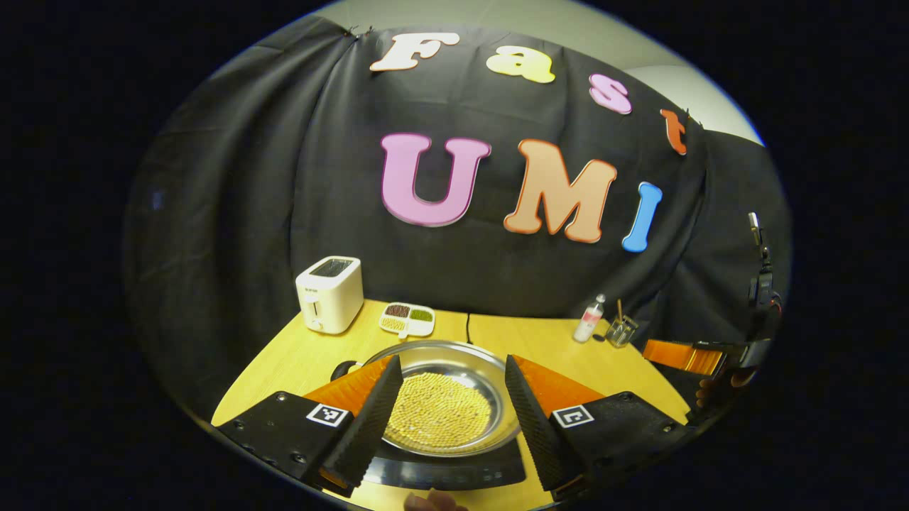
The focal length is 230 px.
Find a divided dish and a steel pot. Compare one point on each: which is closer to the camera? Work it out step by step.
Divided dish: pixel (407, 319), depth ≈ 62.6 cm
Steel pot: pixel (455, 355), depth ≈ 40.2 cm
Depths: 40.2 < 62.6
Closer: steel pot
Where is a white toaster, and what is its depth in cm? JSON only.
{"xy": [330, 292], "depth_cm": 45.2}
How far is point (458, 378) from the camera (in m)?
0.37
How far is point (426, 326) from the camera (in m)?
0.62
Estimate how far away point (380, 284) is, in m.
0.71
